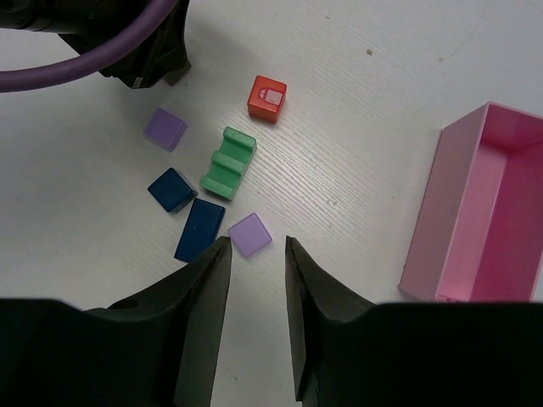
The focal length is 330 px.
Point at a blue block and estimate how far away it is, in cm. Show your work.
Position in the image: (170, 190)
Edge pixels: (160, 177), (184, 205)
Apparent span = √((184 - 160)² + (205 - 177)²) = 37 px
Physical span ≈ 3.3 cm
Depth = focal length × physical span / apparent span = 330 × 3.3 / 37 = 29.4 cm
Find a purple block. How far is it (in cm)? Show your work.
Position in the image: (165, 131)
Edge pixels: (151, 121), (180, 138)
Apparent span = √((180 - 151)² + (138 - 121)²) = 34 px
Physical span ≈ 3.0 cm
Depth = focal length × physical span / apparent span = 330 × 3.0 / 34 = 29.1 cm
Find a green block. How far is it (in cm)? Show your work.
Position in the image: (231, 160)
Edge pixels: (215, 192), (244, 133)
Apparent span = √((244 - 215)² + (192 - 133)²) = 66 px
Physical span ≈ 5.9 cm
Depth = focal length × physical span / apparent span = 330 × 5.9 / 66 = 29.5 cm
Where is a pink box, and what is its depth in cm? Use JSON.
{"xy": [476, 249], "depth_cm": 32.4}
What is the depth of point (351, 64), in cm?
33.2
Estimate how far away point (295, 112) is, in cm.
32.9
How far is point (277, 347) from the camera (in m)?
0.317
